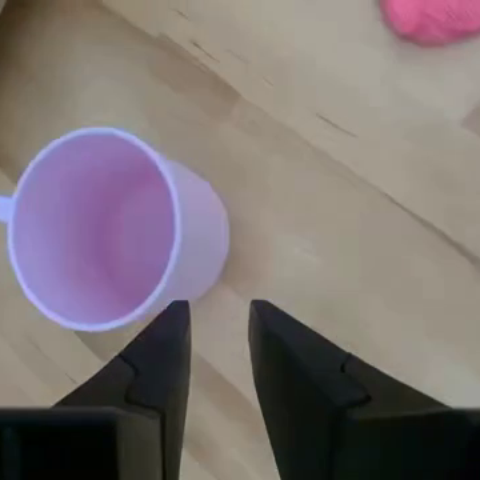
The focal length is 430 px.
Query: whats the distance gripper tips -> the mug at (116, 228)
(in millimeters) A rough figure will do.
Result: The gap is 168 mm.
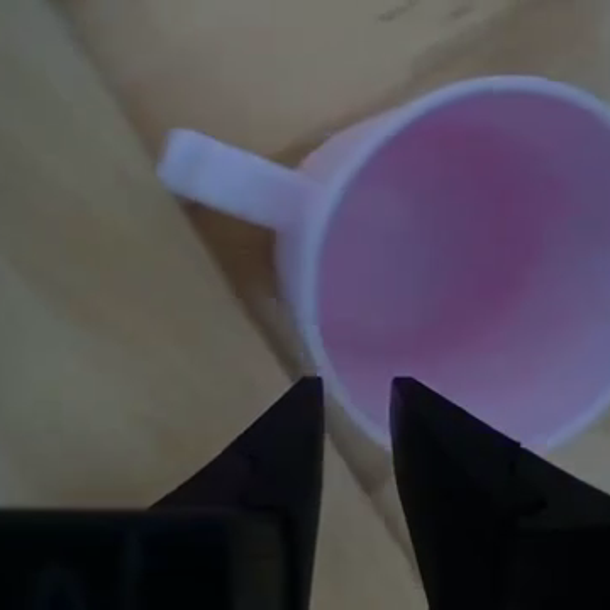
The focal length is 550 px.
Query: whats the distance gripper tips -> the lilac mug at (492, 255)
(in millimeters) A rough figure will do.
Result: The gap is 99 mm.
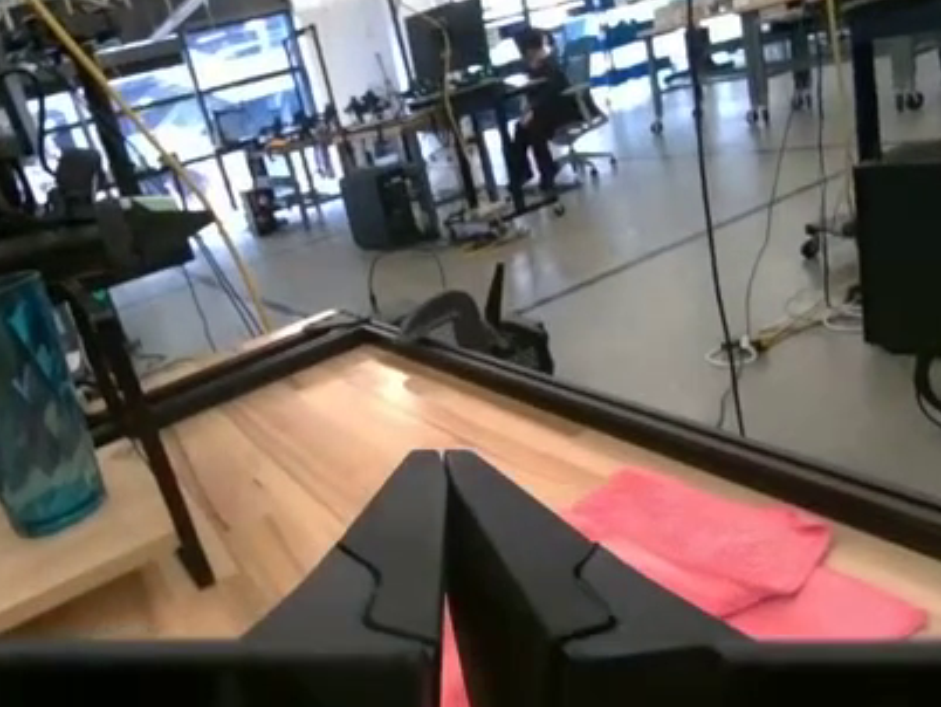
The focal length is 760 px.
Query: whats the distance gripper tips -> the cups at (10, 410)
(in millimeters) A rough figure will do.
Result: The gap is 419 mm.
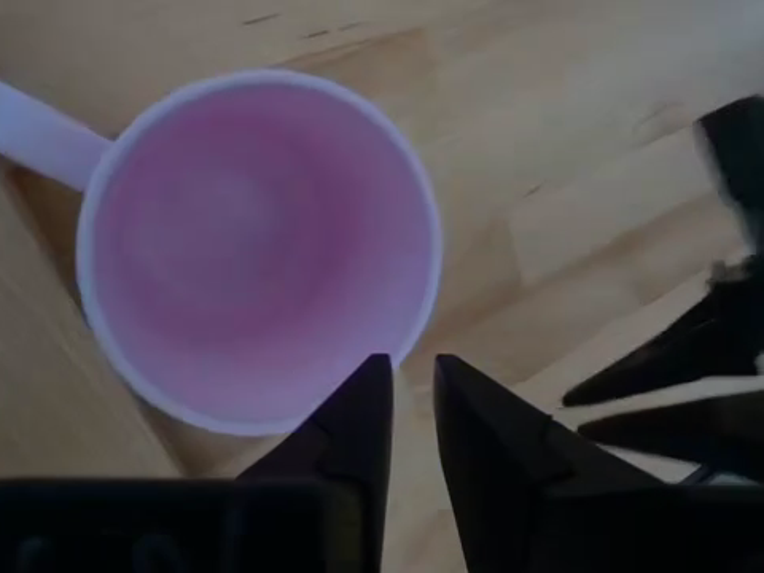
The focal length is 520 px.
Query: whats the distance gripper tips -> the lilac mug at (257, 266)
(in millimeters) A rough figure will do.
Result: The gap is 108 mm.
